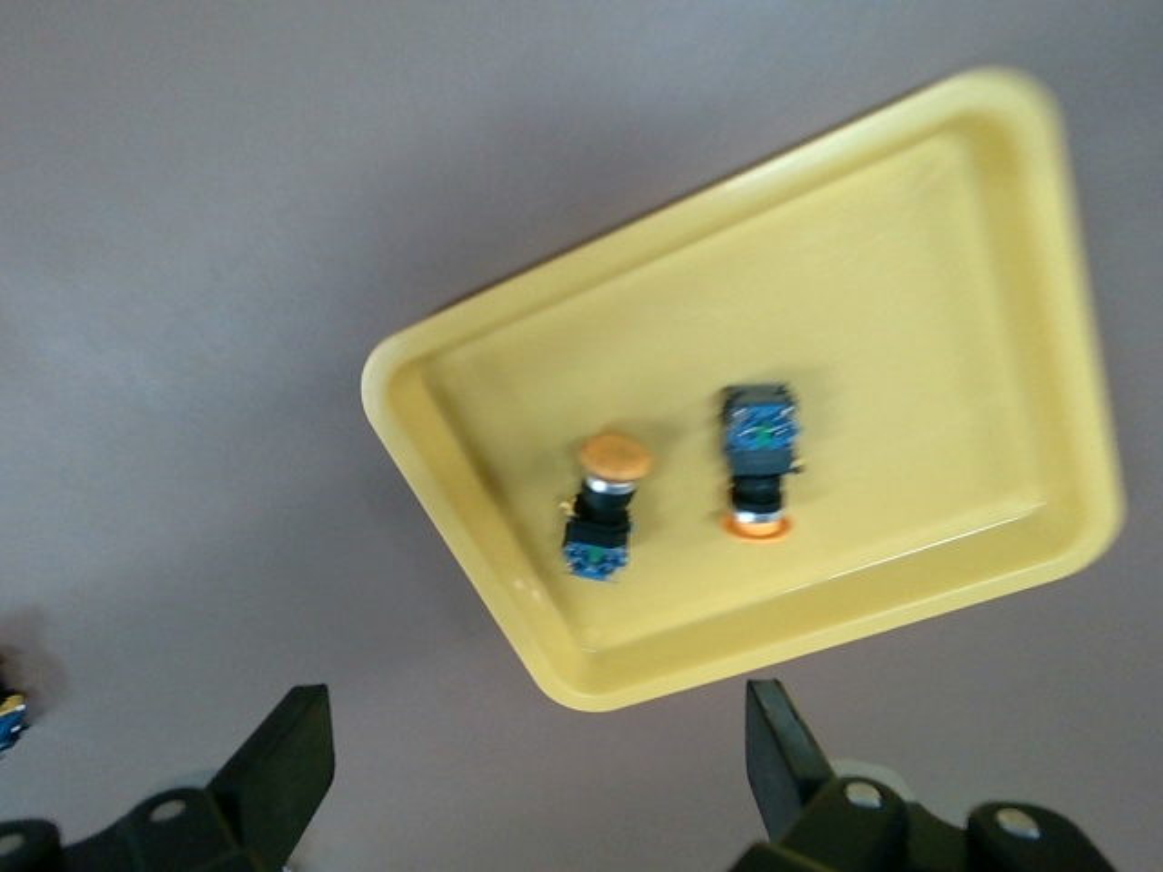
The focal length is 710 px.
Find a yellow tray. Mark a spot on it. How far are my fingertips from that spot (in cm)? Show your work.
Where the fingertips would meet: pixel (539, 694), depth ≈ 16.4 cm
Yellow tray: pixel (891, 267), depth ≈ 33.7 cm
Forward = object depth − fingertip depth = 33.7 − 16.4 = 17.3 cm
Right of the fingertips ≈ 15.8 cm
Down from the fingertips ≈ -14.2 cm
Total distance = √(forward² + right² + down²) = √(17.3² + 15.8² + (-14.2)²) = 27.4 cm
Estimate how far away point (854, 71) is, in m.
0.30
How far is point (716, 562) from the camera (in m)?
0.42
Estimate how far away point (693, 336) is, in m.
0.36
